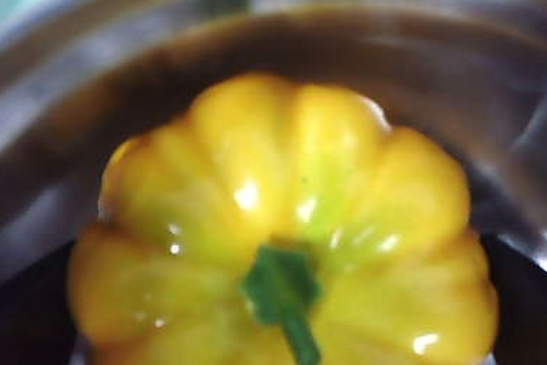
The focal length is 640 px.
The TCP, moving up or down in the tool frame to center on the yellow pumpkin @ (x=282, y=196), needs to go 25mm up.
